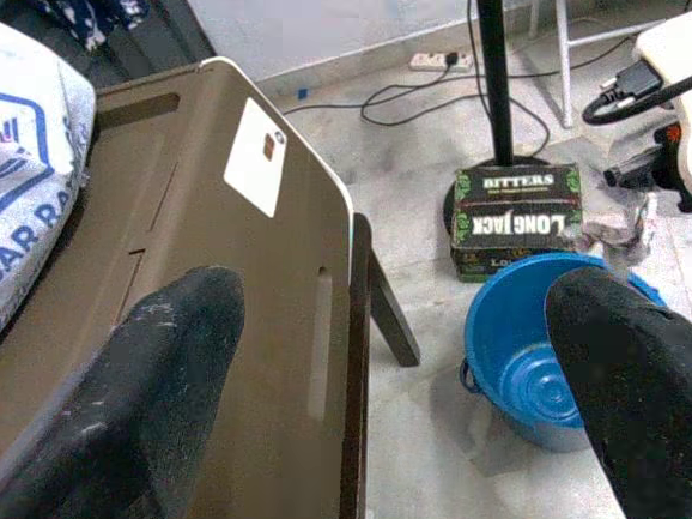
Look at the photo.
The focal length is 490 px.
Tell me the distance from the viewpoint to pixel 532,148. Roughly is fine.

116 cm

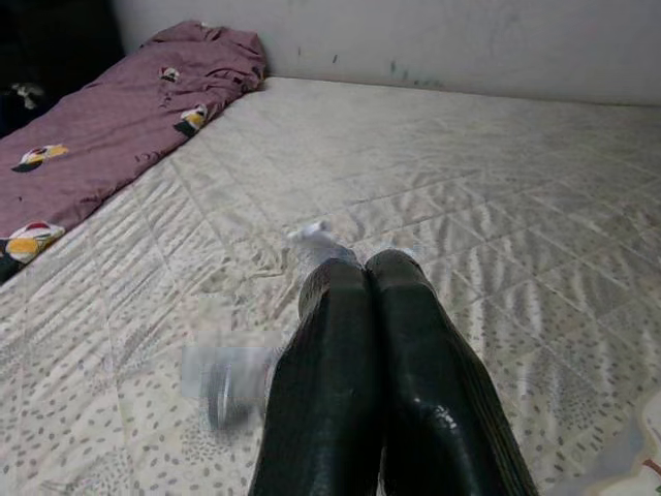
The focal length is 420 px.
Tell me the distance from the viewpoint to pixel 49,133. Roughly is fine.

100 cm

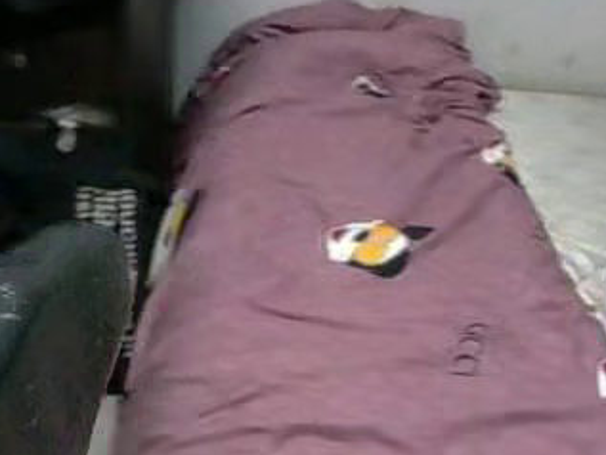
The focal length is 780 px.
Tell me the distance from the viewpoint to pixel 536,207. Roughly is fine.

105 cm

